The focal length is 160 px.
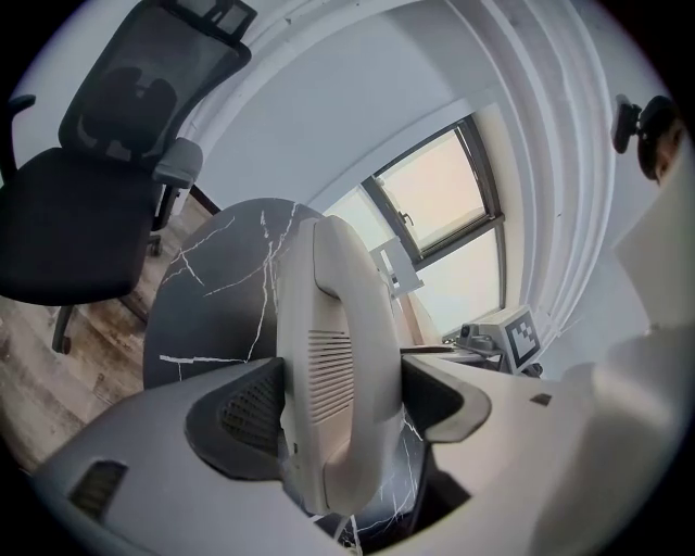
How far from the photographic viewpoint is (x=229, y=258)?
0.522 ft

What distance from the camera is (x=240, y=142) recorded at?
61.1 cm

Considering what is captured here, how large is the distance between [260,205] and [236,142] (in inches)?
31.11

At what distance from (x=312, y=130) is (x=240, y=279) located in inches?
33.91

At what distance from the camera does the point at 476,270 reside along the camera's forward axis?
5.070ft

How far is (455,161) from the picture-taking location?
37.05 inches

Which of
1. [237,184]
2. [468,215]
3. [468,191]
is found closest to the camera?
[237,184]

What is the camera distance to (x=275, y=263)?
0.717 feet

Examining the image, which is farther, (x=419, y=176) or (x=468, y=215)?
(x=468, y=215)

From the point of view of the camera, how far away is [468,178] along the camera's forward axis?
3.305 ft

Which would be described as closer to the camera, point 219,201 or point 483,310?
point 219,201

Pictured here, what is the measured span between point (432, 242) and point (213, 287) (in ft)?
5.259

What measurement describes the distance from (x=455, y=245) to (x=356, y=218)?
0.932 metres

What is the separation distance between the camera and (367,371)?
0.274 feet

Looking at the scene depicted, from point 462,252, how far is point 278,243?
1723 millimetres

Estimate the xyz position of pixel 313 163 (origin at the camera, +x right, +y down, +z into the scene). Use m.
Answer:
(-0.170, -0.589, 0.736)

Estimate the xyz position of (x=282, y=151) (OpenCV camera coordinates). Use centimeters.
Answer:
(-32.6, -64.8, 68.7)

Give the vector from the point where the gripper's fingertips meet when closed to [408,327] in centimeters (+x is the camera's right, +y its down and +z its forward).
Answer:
(29.6, 19.2, 63.3)

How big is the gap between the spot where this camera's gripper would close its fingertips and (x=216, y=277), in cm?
14.8

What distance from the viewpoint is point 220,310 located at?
12.7cm

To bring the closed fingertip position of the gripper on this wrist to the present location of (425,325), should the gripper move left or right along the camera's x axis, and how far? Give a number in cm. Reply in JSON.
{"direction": "right", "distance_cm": 46.8}

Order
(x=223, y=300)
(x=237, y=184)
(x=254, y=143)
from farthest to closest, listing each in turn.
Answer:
1. (x=237, y=184)
2. (x=254, y=143)
3. (x=223, y=300)

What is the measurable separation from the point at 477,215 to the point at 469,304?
4.138 ft

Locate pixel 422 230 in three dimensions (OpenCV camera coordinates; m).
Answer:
(0.682, -0.413, 1.341)

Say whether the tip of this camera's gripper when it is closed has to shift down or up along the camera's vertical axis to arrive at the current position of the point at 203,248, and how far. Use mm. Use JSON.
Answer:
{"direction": "up", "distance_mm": 83}

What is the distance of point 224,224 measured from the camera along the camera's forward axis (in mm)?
170

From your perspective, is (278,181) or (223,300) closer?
(223,300)
